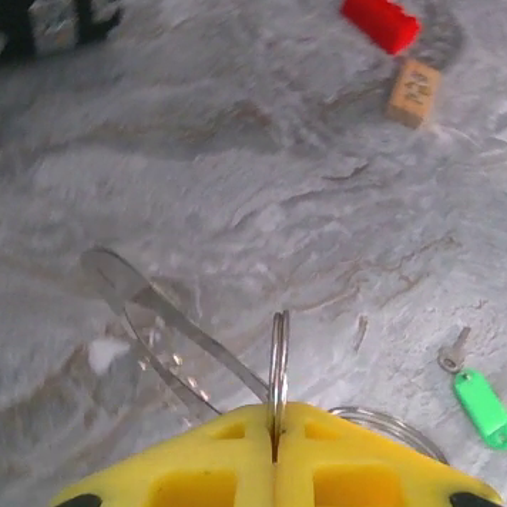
1. If this image were spun half a turn, would the gripper appear left of the red block at (393, 29)?
No.
2. If the photo were rotated 180 degrees, which side of the green key tag at (482, 406) would the red block at (393, 29) be on, left or right?
Right.
3. Would a sideways shift to the camera's left take the gripper away from or toward the green key tag at (482, 406)?
Away from.
